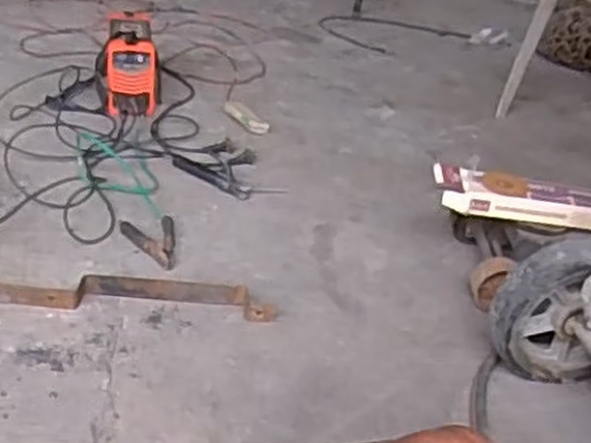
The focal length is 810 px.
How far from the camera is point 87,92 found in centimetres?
199.0

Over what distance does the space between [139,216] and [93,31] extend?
1.191 meters

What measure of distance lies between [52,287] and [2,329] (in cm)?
11.1

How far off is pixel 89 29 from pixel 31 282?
4.676ft

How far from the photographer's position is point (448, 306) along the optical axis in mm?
1430

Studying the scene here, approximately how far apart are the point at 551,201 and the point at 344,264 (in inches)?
14.98

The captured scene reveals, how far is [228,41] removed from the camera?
8.288ft

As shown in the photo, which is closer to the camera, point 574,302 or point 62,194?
point 574,302

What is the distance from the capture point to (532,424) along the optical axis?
119.5 cm

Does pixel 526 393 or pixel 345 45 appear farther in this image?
pixel 345 45

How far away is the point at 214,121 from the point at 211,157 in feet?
0.819

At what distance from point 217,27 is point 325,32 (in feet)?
1.323

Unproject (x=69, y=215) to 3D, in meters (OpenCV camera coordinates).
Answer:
(-0.419, -0.011, 1.484)

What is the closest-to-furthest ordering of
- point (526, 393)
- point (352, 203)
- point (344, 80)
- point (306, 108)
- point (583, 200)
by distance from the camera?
point (526, 393)
point (583, 200)
point (352, 203)
point (306, 108)
point (344, 80)

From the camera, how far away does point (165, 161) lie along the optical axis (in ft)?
5.800

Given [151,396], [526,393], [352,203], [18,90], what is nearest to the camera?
[151,396]

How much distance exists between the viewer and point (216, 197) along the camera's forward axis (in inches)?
65.41

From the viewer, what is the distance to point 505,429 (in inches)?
46.34

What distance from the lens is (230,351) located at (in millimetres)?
1229

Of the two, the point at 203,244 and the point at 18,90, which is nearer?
the point at 203,244

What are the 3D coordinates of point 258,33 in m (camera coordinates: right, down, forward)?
(-0.124, -0.613, 2.671)

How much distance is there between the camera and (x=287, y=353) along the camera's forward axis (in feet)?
4.081

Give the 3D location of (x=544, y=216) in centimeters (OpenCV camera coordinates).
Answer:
(43.4, -0.7, 143.4)
